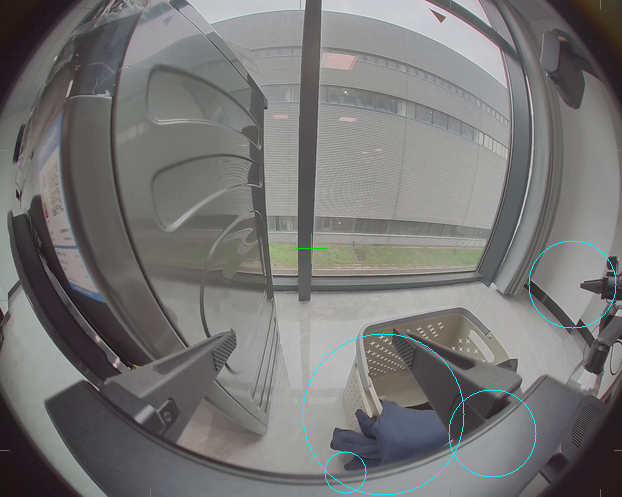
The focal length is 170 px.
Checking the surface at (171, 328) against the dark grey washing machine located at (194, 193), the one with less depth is the surface at (171, 328).
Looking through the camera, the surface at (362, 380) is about 24.8 centimeters away.
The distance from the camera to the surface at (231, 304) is 22.0 centimeters.
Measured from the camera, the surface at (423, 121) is 62.3 centimeters away.
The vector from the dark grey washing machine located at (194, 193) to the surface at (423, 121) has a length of 102.4 centimeters.
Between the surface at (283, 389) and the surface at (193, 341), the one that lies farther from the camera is the surface at (283, 389).
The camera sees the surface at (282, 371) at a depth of 53.6 centimeters.
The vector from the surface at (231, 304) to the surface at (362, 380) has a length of 26.1 centimeters.
